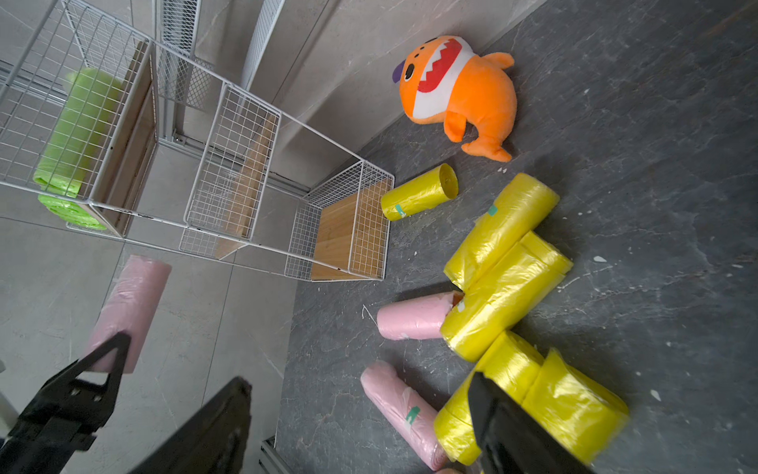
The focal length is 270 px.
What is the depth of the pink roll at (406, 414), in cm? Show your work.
Physical size ≈ 5.0 cm
Opposite edges: (393, 426), (424, 400)
Apparent size = √((424 - 393)² + (426 - 400)²) = 40 px
Depth = focal length × physical size / apparent size = 270 × 5.0 / 40 = 33.8 cm
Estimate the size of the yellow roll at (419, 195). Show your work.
Physical size ≈ 13.3 cm
Opposite edges: (383, 213), (456, 177)
Apparent size = √((456 - 383)² + (213 - 177)²) = 81 px
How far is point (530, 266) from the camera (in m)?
0.256
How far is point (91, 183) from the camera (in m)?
0.272
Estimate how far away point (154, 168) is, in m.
0.722
